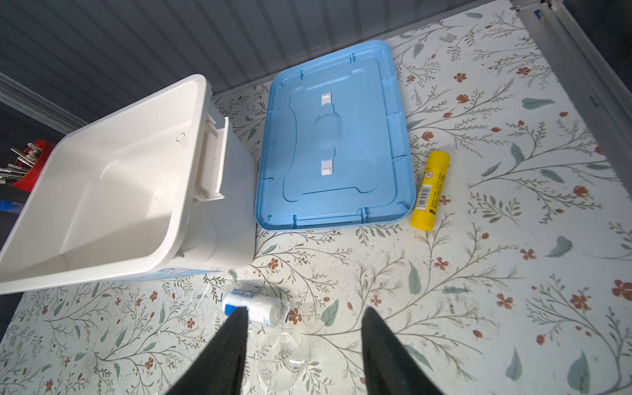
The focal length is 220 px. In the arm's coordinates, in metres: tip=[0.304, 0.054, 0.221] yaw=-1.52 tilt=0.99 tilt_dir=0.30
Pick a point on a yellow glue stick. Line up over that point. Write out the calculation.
Yellow glue stick: pixel (424, 211)
Spot straight below the gripper: (362, 316)
Gap right in the picture ≈ 0.089 m
Gap up in the picture ≈ 0.105 m
Picture right, in the arm's axes = (cos(yaw), sin(yaw)) = (cos(-1.52), sin(-1.52)) = (0.051, -0.999)
Picture up, in the arm's axes = (-sin(yaw), cos(yaw)) = (0.999, 0.051)
Move = gap right * picture right + gap up * picture up = 0.089 * (0.051, -0.999) + 0.105 * (0.999, 0.051) = (0.109, -0.084) m
Target = tip + move = (0.304, 0.054) + (0.109, -0.084) = (0.413, -0.030) m
Length of the move = sqrt(0.109^2 + (-0.084)^2) = 0.138 m
Lined up before the move (within 0.02 m)? 0.138 >= 0.02, so no
